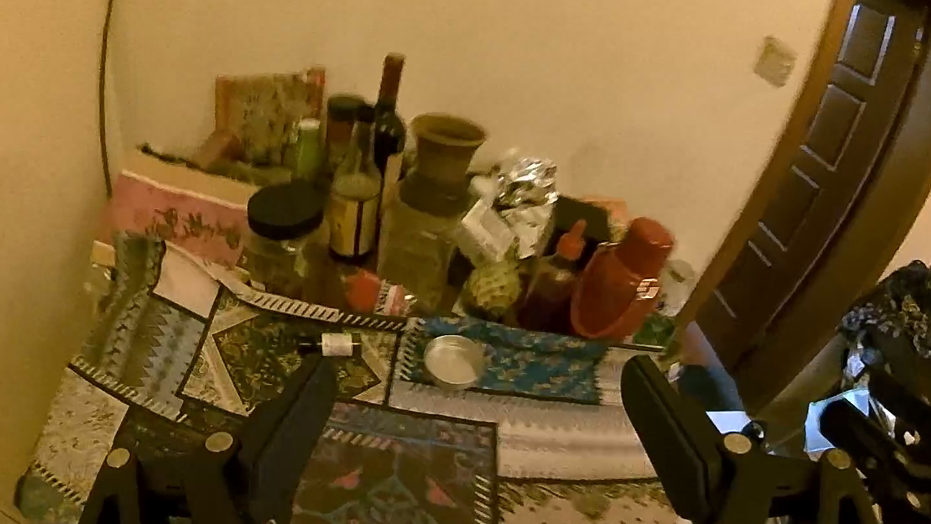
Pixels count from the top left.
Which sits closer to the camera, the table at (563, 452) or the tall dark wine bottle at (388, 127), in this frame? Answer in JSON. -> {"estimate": "table"}
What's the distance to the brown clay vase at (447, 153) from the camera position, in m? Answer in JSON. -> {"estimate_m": 0.401}
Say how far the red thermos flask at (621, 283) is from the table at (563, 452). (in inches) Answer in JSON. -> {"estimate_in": 8.0}
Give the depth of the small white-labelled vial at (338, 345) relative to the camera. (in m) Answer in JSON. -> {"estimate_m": 0.422}
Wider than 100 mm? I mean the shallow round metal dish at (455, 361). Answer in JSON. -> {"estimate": false}
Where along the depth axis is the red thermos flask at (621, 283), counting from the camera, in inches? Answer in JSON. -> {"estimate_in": 17.5}
